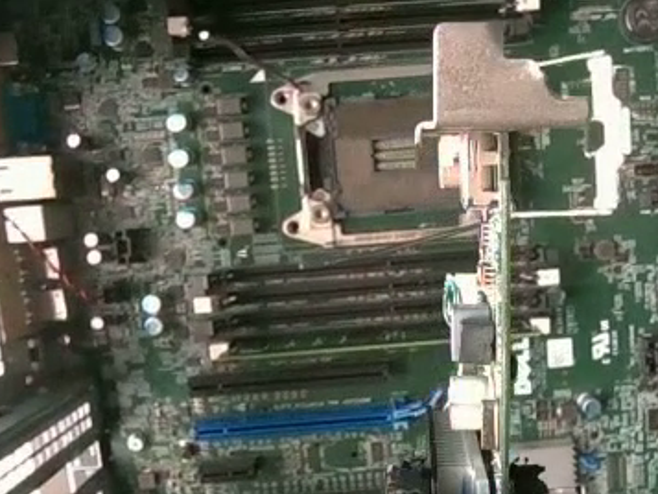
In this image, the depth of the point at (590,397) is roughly 32 centimetres.
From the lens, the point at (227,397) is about 34 centimetres away.
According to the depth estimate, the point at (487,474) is 13 centimetres from the camera.
